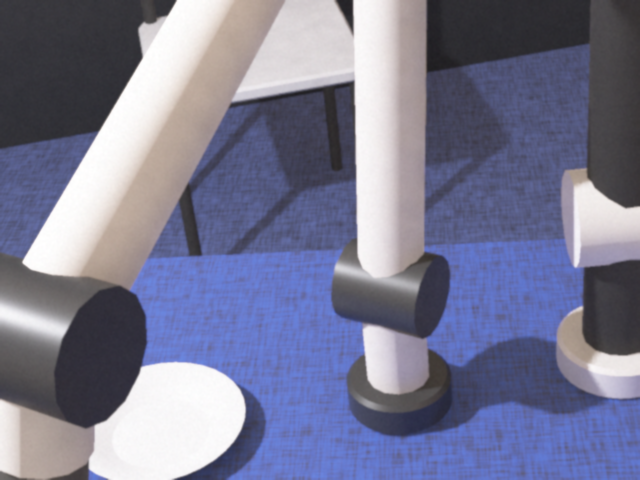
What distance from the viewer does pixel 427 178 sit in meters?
2.977

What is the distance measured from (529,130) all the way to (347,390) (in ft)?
6.712

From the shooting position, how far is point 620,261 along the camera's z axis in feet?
3.615

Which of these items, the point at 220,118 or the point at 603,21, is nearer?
the point at 220,118

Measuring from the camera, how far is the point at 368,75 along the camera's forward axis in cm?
100.1

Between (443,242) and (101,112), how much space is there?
1076 millimetres

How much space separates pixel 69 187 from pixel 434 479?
540 mm

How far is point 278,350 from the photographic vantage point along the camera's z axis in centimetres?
127.4

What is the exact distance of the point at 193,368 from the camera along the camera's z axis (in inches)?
48.49

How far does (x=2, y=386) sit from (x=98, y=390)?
0.048m

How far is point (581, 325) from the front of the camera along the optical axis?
1204 millimetres

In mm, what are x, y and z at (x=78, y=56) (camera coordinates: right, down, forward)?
(-622, -473, 3211)

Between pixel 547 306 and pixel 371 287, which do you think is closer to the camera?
pixel 371 287

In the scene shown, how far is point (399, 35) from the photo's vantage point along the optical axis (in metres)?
0.979

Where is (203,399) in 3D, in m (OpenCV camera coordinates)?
(-0.113, 0.155, 1.210)

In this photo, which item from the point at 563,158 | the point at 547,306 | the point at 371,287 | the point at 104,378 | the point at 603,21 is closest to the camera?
the point at 104,378

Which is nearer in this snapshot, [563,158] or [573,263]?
[573,263]

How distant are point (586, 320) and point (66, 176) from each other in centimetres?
219.1

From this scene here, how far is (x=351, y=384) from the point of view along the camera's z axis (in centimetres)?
116.6

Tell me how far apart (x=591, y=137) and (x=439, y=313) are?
0.206 meters

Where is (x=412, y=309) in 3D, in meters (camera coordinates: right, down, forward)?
(0.079, 0.060, 1.067)

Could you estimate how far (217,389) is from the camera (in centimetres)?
120.9

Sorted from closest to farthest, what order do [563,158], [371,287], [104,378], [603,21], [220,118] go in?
1. [104,378]
2. [220,118]
3. [603,21]
4. [371,287]
5. [563,158]
